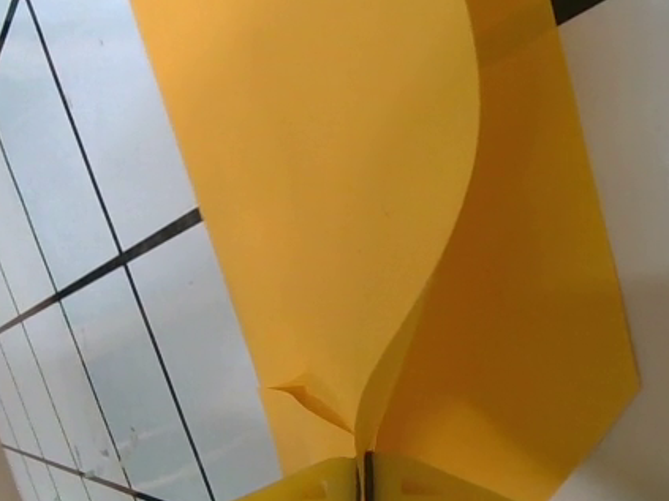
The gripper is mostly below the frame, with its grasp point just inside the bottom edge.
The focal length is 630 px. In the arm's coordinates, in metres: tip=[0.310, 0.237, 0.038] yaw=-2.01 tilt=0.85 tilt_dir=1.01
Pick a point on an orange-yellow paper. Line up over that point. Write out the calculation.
Orange-yellow paper: at (350, 32)
Going straight down, the gripper lands at: (453, 433)
Error right in the picture ≈ -0.027 m
Error up in the picture ≈ 0.064 m
Picture right, in the arm's axes = (cos(yaw), sin(yaw)) = (cos(-2.01), sin(-2.01)) = (-0.425, -0.905)
Picture up, in the arm's axes = (-sin(yaw), cos(yaw)) = (0.905, -0.425)
Move = error right · picture right + error up · picture up = -0.027 · (-0.425, -0.905) + 0.064 · (0.905, -0.425) = (0.069, -0.003) m
New position = tip + move = (0.310, 0.237) + (0.069, -0.003) = (0.379, 0.234) m
Length of the move = √(0.069² + (-0.003)²) = 0.069 m
Lined up before the move (within 0.02 m)? 0.069 ≥ 0.02, so no
